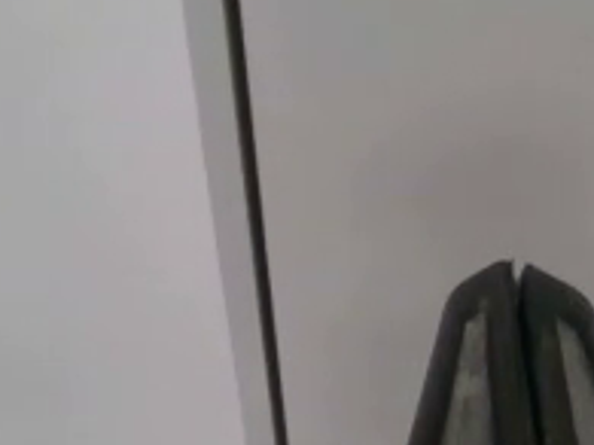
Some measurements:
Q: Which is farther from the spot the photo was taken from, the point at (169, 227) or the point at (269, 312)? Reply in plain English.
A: Of the point at (169, 227) and the point at (269, 312), the one sitting further away is the point at (169, 227).
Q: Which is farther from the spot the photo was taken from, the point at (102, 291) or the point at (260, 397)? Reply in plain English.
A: Of the point at (102, 291) and the point at (260, 397), the one sitting further away is the point at (102, 291).
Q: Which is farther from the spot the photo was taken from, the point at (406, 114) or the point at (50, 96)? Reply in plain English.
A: Of the point at (406, 114) and the point at (50, 96), the one sitting further away is the point at (50, 96).
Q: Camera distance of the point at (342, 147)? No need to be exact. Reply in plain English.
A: The estimated depth of the point at (342, 147) from the camera is 22 centimetres.
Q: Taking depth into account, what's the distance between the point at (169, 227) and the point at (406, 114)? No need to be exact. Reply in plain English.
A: The 3D distance between the point at (169, 227) and the point at (406, 114) comes to 35 centimetres.
